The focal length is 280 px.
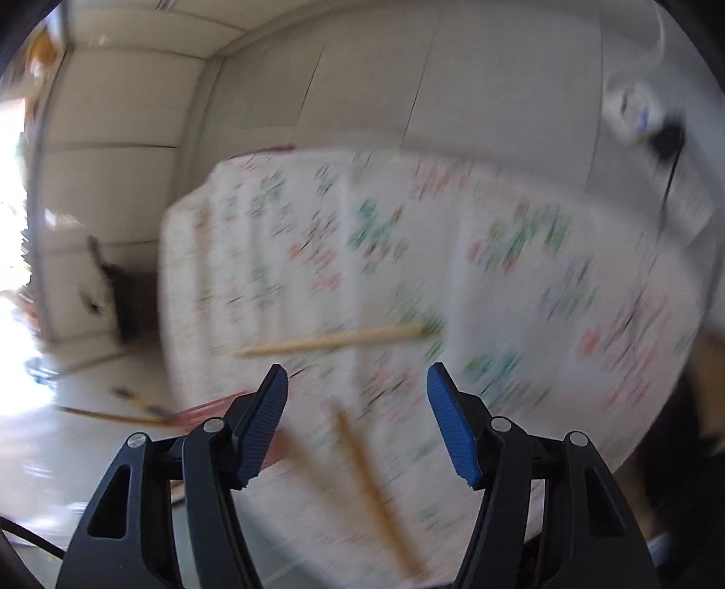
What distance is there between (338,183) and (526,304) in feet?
0.460

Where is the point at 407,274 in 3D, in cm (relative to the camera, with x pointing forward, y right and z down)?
(16.1, 2.6, -1.2)

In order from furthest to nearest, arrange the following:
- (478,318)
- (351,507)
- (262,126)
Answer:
(262,126), (351,507), (478,318)

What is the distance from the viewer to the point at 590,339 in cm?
10.3

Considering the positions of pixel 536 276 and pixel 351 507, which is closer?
pixel 536 276

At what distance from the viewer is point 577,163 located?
10.74 inches

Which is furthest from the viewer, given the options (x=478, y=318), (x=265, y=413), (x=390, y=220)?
(x=390, y=220)

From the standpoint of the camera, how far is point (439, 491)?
0.163 metres

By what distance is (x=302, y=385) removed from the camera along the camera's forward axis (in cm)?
23.3

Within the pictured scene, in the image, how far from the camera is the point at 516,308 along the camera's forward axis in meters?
0.126

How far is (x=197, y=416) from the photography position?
0.234 m

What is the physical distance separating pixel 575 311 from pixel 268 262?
230mm

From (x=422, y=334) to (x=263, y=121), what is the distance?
76.4cm

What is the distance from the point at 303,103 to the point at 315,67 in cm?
10.8

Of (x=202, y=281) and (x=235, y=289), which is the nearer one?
(x=235, y=289)

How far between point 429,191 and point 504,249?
5.3 cm

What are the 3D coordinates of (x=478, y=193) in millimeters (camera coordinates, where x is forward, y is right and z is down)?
(136, 62, -54)

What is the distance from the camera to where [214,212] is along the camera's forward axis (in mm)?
300

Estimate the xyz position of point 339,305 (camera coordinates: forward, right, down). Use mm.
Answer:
(195, -16, 7)

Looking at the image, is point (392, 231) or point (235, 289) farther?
point (235, 289)

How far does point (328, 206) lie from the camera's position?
189 mm

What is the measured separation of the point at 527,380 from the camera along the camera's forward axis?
12.4 centimetres

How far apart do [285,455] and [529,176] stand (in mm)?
478
